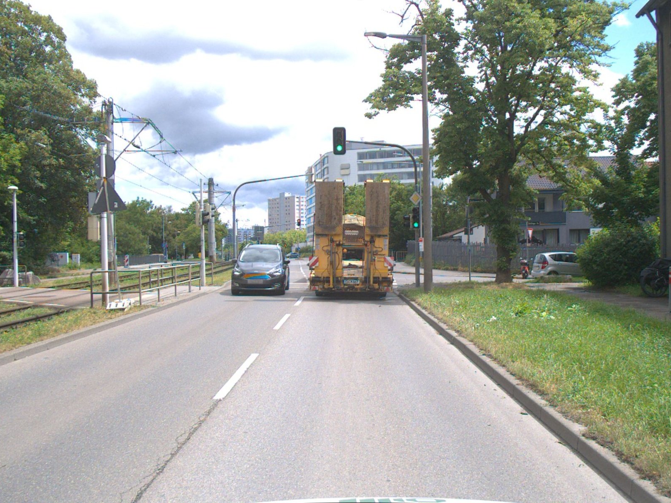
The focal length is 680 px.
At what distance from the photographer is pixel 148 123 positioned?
3120cm

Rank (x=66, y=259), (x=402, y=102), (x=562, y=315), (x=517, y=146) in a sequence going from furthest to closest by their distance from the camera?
(x=66, y=259) > (x=517, y=146) > (x=402, y=102) > (x=562, y=315)

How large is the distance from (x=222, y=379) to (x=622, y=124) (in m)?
29.1

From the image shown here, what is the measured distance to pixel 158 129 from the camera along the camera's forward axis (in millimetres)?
32669

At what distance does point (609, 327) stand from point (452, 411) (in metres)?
4.45

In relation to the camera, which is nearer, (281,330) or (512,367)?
(512,367)

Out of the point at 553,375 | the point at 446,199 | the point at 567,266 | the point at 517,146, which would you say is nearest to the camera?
the point at 553,375

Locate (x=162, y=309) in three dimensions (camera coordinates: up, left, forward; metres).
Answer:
(-1.34, 4.22, 16.72)

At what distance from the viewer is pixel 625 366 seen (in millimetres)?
6758

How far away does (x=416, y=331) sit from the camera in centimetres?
1289

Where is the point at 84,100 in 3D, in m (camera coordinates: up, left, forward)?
(9.49, 16.60, 45.25)

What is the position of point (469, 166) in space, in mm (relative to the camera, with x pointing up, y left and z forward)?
(3069, -5097, 25480)

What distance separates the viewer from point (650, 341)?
28.3 ft

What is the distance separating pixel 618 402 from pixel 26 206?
44156 millimetres

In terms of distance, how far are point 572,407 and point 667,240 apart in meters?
19.5

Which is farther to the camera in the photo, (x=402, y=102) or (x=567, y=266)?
(x=567, y=266)

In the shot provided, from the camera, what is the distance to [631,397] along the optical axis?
5.76 m

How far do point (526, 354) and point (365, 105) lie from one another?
16196 millimetres

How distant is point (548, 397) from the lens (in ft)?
21.7

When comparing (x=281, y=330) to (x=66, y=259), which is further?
(x=66, y=259)

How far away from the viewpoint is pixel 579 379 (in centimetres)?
672

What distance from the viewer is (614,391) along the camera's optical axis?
20.1 feet

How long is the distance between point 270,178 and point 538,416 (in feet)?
123
